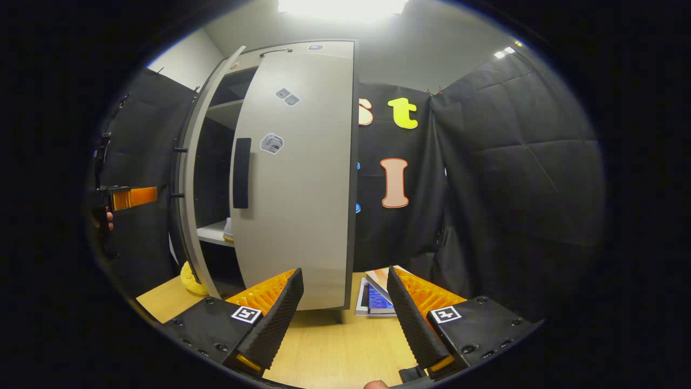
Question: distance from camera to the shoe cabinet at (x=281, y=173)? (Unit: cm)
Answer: 30.2 centimeters, roughly.

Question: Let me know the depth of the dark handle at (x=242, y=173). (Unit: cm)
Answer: That's 26.3 centimeters.

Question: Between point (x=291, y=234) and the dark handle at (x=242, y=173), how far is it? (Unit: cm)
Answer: Best guess: 16.0 centimeters.

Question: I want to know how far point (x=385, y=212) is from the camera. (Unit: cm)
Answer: It's about 95.2 centimeters away.

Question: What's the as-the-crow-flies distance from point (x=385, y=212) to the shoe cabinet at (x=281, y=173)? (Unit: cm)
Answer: They're about 74.5 centimeters apart.

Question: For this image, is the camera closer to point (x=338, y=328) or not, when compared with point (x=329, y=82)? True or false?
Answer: false

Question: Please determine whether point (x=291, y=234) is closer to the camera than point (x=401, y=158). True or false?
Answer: true

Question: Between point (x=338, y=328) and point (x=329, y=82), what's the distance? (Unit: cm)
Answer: roughly 80.9 centimeters

